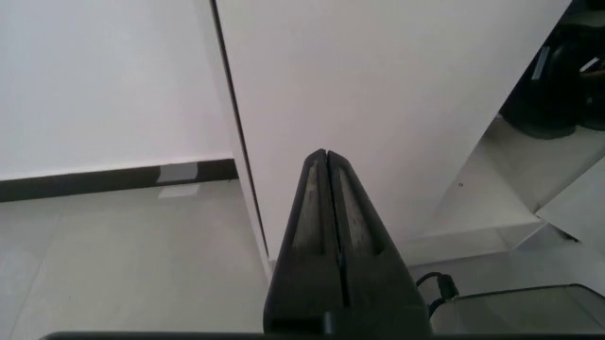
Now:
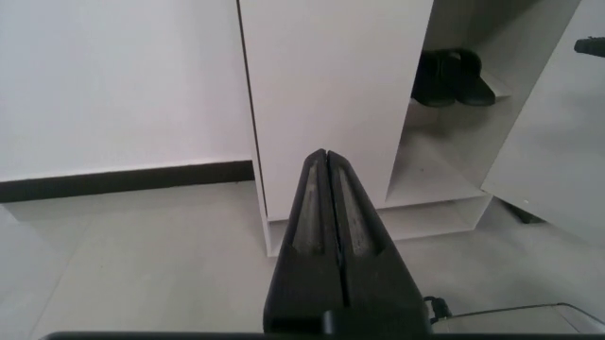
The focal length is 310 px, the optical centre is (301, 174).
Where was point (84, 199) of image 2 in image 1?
[54, 203]
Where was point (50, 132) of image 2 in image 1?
out of view
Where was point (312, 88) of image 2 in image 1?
[346, 120]
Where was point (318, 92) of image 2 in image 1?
[354, 124]
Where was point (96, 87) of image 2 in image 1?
[46, 75]
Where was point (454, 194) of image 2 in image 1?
[500, 220]
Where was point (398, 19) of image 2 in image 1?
[498, 19]
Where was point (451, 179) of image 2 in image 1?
[496, 199]
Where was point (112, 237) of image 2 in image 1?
[87, 255]
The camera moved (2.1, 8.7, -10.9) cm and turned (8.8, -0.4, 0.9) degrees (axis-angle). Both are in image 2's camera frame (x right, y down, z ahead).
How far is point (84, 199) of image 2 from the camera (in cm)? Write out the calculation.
Same point in image 1: (54, 203)
Lens distortion: small
Without the rotation = (54, 203) rotated by (-8.8, 0.4, -0.9) degrees = (52, 256)
Disparity in y = 256 - 199 = 57 px
Pixels from centre = 256 - 174 = 82 px
Depth = (focal length * move down - pixels from centre * move ahead) / disparity = (310 * 8.7 - 82 * (-10.9)) / 57 = (2697 - (-893.8)) / 57 = 3590.8 / 57 = 63.0 cm
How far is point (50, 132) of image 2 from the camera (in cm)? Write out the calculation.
Same point in image 1: out of view, so can't triangulate
Estimated depth: about 55.0 cm
